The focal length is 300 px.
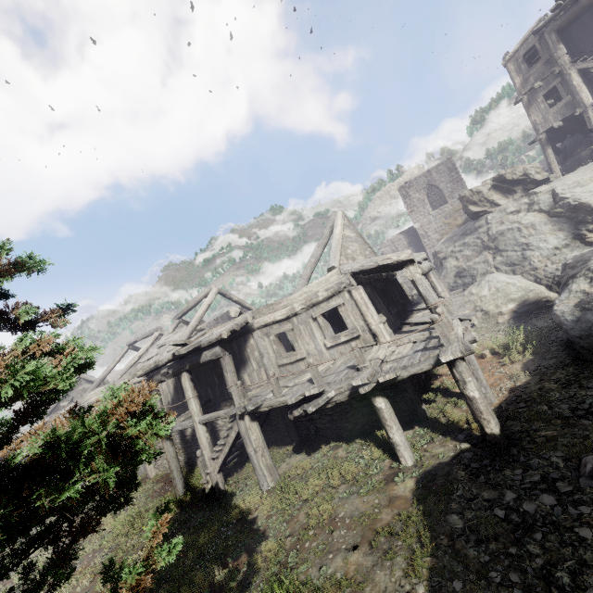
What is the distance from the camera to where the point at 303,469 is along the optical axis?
993cm

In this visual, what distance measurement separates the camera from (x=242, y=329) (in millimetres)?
12789

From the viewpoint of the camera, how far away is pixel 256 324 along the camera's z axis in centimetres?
1248

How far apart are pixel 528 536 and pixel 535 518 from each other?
36cm

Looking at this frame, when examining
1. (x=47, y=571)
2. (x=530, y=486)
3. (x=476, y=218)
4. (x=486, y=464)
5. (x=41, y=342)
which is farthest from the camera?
(x=476, y=218)

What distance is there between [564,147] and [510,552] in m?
25.1

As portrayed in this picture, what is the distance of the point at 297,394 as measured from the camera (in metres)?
8.66

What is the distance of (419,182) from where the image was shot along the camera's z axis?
106 feet

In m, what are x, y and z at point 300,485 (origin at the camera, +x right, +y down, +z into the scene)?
(0.13, 5.82, 9.16)

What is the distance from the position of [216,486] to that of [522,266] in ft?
57.9

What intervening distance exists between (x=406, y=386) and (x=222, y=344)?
6.53m

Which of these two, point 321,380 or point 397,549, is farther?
point 321,380

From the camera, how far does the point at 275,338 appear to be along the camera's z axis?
40.0 feet

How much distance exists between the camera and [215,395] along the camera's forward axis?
13.9 meters

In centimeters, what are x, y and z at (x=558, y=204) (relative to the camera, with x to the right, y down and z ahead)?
(1244, -438, 1409)

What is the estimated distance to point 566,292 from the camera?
9328 mm

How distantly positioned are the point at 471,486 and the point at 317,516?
145 inches

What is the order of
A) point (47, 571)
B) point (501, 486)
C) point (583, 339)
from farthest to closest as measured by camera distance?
point (583, 339), point (501, 486), point (47, 571)

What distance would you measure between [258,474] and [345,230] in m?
10.5

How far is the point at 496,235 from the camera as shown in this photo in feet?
55.5

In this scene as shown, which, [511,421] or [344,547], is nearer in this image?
[344,547]

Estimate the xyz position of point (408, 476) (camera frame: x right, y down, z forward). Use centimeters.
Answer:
(271, 438, 721)
